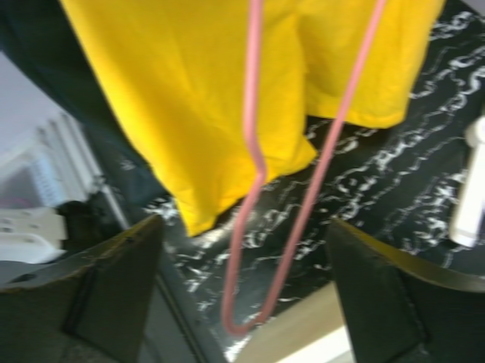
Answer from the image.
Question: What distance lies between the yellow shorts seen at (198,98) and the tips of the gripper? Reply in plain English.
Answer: 182 millimeters from the fingertips.

